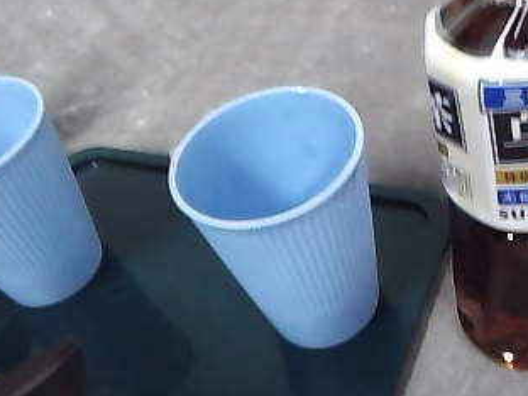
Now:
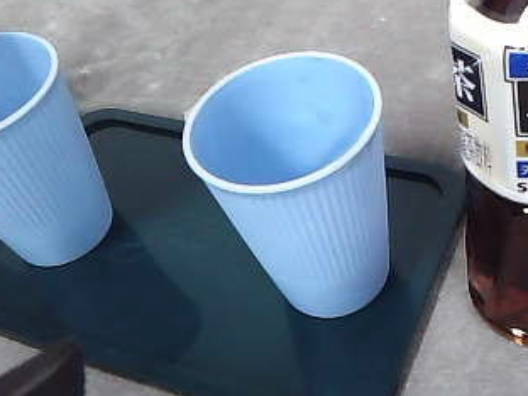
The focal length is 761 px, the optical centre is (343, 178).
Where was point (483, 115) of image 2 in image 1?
[462, 146]
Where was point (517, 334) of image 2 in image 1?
[507, 358]
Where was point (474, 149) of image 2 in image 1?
[455, 179]
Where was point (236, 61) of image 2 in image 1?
[222, 96]
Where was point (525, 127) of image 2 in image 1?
[503, 157]
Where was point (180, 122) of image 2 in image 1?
[166, 159]
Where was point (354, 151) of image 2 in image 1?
[338, 183]
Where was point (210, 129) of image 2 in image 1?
[196, 166]
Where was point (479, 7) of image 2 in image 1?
[453, 42]
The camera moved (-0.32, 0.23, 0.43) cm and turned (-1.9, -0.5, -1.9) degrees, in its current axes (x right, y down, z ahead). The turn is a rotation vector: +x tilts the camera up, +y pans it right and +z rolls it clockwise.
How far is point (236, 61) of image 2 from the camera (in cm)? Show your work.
In image 1: (222, 96)
Lens distortion: small
Corrected for the turn = (222, 96) rotated by (1.9, 0.5, 1.9) degrees = (232, 67)
Parallax in y = 67 - 61 = 6 px, too small to triangulate
Depth ≈ 51.6 cm
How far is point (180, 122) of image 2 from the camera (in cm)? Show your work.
In image 1: (166, 159)
Lens distortion: small
Corrected for the turn = (166, 159) rotated by (1.9, 0.5, 1.9) degrees = (174, 128)
Parallax in x = 174 - 180 = -6 px, too small to triangulate
Depth ≈ 47.8 cm
